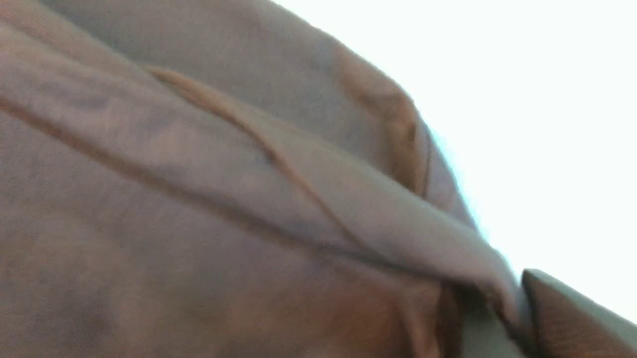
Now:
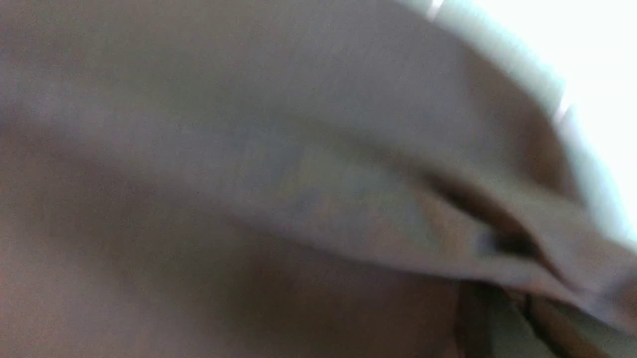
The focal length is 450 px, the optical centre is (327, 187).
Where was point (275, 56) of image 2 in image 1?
[180, 45]
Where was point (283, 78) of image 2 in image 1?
[186, 64]
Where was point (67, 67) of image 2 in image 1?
out of view
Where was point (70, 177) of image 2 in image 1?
out of view
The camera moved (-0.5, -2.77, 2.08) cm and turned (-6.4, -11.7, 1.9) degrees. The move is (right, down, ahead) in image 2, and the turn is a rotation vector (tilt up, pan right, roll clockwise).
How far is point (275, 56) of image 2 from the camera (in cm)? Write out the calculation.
Match in image 1: (180, 45)
Lens distortion: small
Without the rotation = (180, 45) rotated by (6.4, 11.7, -1.9) degrees = (267, -1)
Parallax in y = -1 - 56 = -57 px
Pixels from centre = -1 - 187 = -188 px
Depth = (focal length · move down - pixels from centre · move ahead) / parallax = (450 · (-2.77) - (-188) · 2.08) / (-57) = (-1246.5 - (-391.04)) / (-57) = -855.46 / (-57) = 15.0 cm
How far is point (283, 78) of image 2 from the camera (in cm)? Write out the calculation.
Match in image 1: (186, 64)
Lens distortion: small
Without the rotation = (186, 64) rotated by (6.4, 11.7, -1.9) degrees = (274, 18)
Parallax in y = 18 - 78 = -60 px
Pixels from centre = 18 - 187 = -169 px
Depth = (focal length · move down - pixels from centre · move ahead) / parallax = (450 · (-2.77) - (-169) · 2.08) / (-60) = (-1246.5 - (-351.52)) / (-60) = -894.98 / (-60) = 14.9 cm
